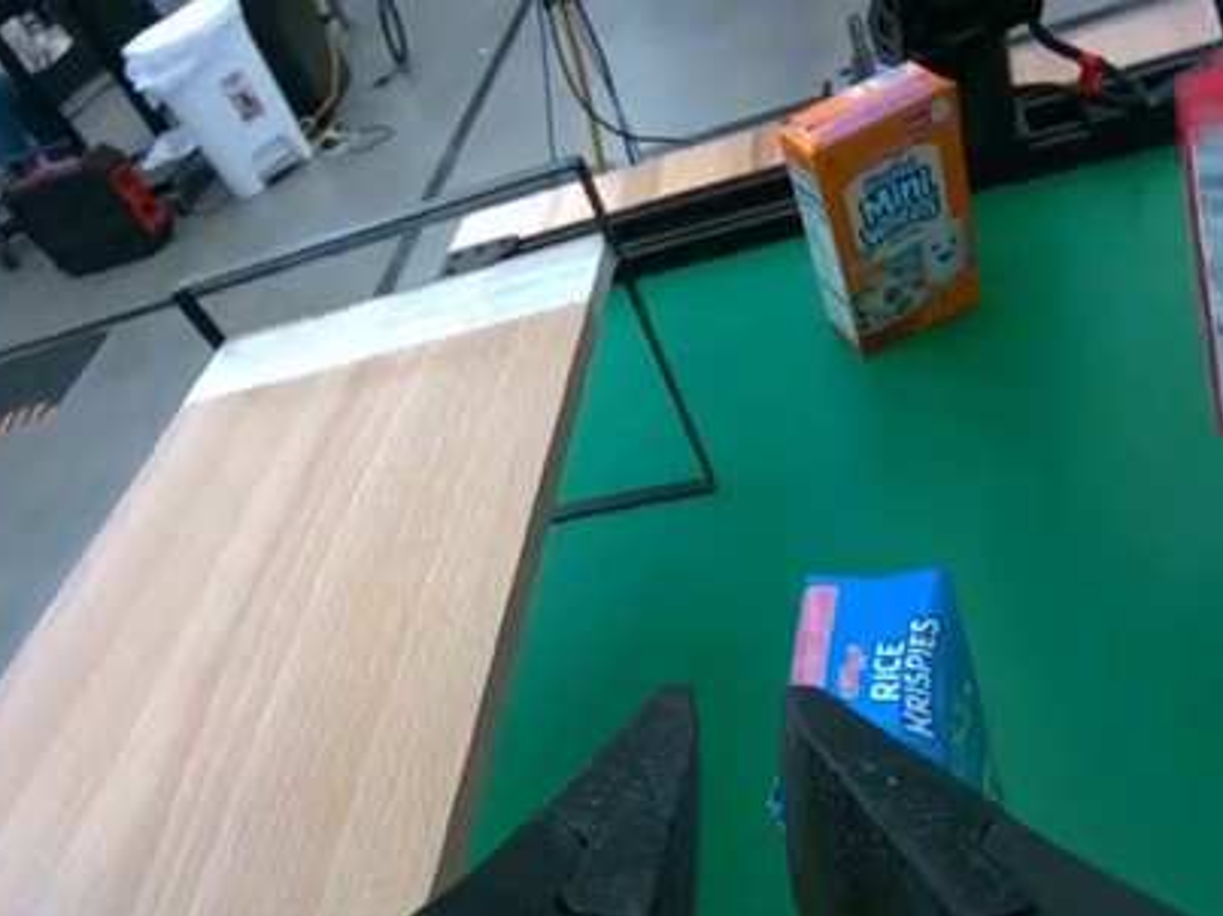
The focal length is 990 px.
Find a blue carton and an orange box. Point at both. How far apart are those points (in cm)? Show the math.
Blue carton: pixel (878, 632), depth ~ 24.8 cm
Orange box: pixel (872, 147), depth ~ 44.9 cm
Gap in the image plane ~ 21.2 cm
Depth gap = 44.9 - 24.8 = 20.1 cm
Distance = sqrt(gap in the image plane**2 + depth gap**2) = sqrt(21.2**2 + 20.1**2) = 29.2 cm
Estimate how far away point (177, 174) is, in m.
3.73
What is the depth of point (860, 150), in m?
0.45
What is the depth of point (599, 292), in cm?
37.7
